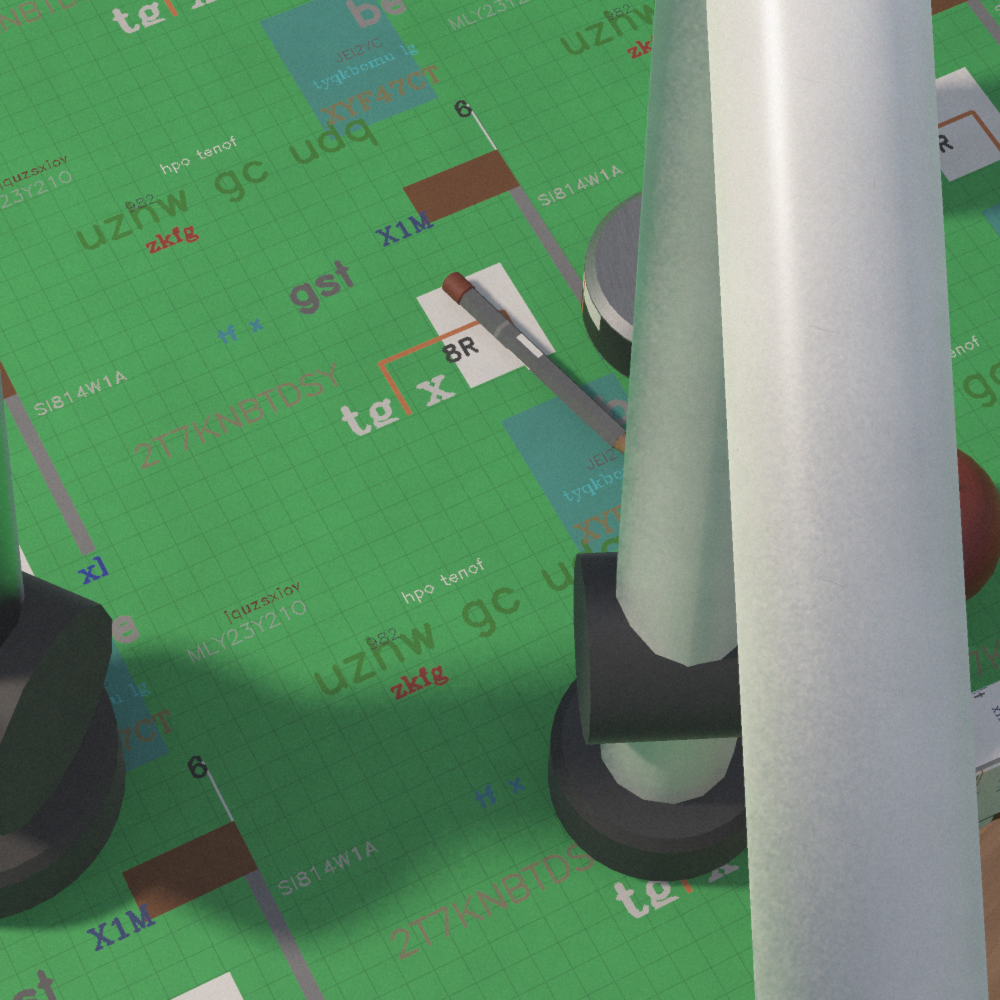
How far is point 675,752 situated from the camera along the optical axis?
92.2 cm

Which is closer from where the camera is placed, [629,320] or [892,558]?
[892,558]

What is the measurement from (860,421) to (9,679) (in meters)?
0.394

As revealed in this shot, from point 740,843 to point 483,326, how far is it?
0.247m

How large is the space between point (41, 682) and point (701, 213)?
28.9 centimetres

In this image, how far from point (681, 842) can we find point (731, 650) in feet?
0.359

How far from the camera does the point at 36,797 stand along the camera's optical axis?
36.07 inches

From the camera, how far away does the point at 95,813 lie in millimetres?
957

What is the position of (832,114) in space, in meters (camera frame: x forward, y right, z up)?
(0.559, 0.069, 0.080)

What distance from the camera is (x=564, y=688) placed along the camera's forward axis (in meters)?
1.020

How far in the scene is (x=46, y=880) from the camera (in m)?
0.956

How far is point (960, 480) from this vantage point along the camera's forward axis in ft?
3.272

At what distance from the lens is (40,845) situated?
948 mm

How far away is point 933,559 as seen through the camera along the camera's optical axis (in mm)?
555

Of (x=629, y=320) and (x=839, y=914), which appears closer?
(x=839, y=914)

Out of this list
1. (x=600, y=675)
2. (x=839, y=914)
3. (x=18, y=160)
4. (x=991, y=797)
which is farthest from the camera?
(x=18, y=160)

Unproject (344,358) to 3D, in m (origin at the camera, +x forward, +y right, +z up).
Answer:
(1.091, -0.063, 0.057)
